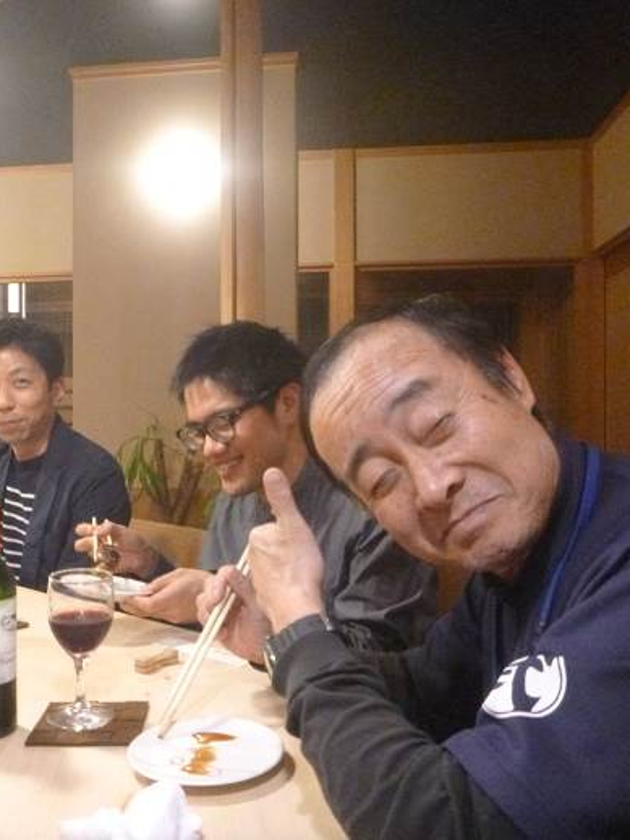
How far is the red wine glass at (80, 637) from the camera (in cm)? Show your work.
Endpoints: (80, 568), (85, 732)
Real size ≈ 16.9 cm
Apparent size = √((85 - 80)² + (732 - 568)²) = 164 px
Focal length ≈ 810 px
Depth = focal length × real size / apparent size = 810 × 16.9 / 164 = 83.5 cm
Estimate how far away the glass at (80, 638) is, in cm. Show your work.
Endpoints: (79, 568), (83, 733)
Real size ≈ 17.0 cm
Apparent size = √((83 - 79)² + (733 - 568)²) = 165 px
Depth = focal length × real size / apparent size = 810 × 17.0 / 165 = 83.5 cm
